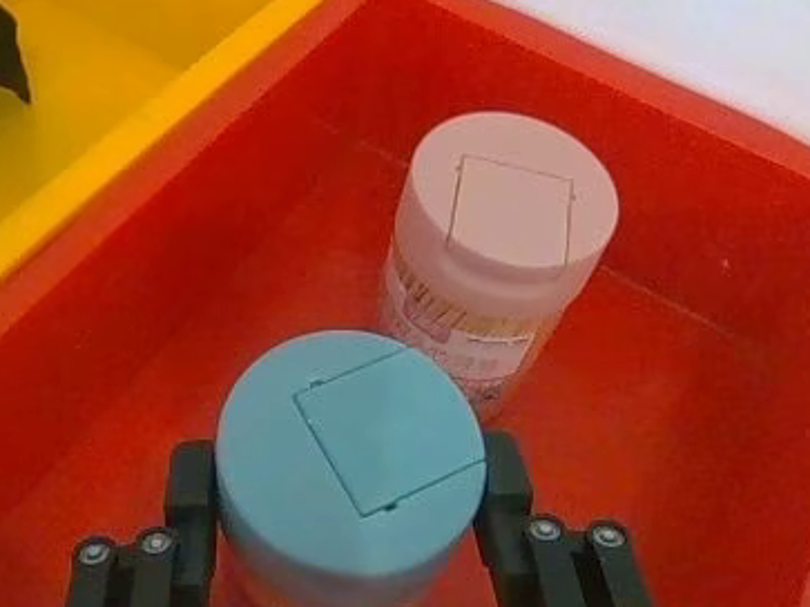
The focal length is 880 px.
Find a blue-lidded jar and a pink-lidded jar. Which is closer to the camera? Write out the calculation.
Blue-lidded jar: at (346, 456), depth: about 14.8 cm
Pink-lidded jar: at (494, 244), depth: about 19.4 cm
Comparison: 14.8 < 19.4
Answer: blue-lidded jar
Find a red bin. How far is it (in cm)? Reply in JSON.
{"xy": [753, 257], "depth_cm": 26.0}
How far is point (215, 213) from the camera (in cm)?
24.3
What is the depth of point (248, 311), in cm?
27.0
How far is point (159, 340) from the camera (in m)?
0.254
